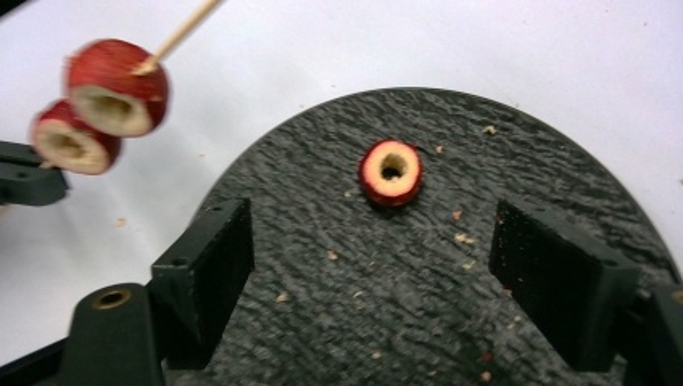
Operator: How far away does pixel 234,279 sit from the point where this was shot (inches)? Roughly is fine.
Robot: about 3 inches
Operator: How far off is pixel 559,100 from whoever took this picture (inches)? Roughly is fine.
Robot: about 7 inches
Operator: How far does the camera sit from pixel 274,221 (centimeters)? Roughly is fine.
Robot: about 18 centimeters
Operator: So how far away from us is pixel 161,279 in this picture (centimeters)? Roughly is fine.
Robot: about 6 centimeters
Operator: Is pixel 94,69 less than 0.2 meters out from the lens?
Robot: yes
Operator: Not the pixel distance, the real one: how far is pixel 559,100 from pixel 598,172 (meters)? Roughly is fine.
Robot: about 0.06 meters
